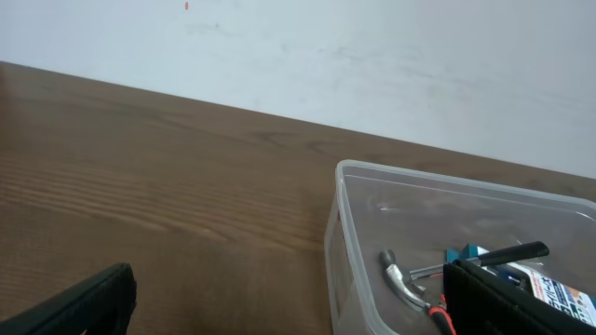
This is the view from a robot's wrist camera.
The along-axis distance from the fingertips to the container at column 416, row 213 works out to 22 cm.
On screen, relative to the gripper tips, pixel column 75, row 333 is lower.
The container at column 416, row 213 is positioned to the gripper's right.
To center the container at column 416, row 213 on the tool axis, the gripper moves 13 cm right and 13 cm down.
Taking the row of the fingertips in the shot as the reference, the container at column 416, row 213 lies above it.
